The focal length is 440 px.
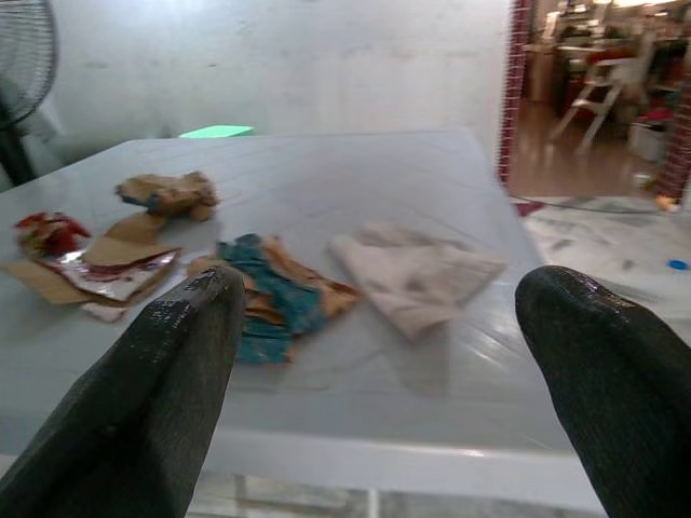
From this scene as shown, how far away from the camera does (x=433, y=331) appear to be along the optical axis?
0.989 feet

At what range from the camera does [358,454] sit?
224 millimetres

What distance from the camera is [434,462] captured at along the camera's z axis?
218 mm

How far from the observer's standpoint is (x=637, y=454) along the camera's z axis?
65 millimetres

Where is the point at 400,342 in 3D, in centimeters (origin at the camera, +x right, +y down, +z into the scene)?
(3.7, 6.0, 29.4)

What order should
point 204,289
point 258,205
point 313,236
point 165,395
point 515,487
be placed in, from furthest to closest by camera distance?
point 258,205 → point 313,236 → point 515,487 → point 204,289 → point 165,395

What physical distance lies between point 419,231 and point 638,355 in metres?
0.393

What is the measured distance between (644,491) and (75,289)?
414 millimetres

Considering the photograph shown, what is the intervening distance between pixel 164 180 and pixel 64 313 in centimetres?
24.5

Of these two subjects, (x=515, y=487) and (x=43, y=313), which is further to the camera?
(x=43, y=313)

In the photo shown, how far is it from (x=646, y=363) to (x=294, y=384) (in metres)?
0.225

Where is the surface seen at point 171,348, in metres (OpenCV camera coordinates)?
(-0.026, 0.014, 0.065)

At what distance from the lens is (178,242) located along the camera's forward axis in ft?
1.545

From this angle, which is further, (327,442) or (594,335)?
(327,442)

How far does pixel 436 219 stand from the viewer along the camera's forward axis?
0.480m

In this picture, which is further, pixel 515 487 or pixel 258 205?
pixel 258 205

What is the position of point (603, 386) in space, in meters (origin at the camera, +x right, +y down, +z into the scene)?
(0.043, 0.022, 0.072)

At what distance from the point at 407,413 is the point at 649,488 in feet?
0.610

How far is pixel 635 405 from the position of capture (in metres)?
0.065

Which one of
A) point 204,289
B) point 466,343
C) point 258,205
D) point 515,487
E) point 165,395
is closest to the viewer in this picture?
point 165,395

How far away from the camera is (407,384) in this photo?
0.854ft

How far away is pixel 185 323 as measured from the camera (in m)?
0.070

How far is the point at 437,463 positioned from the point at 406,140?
0.719 m
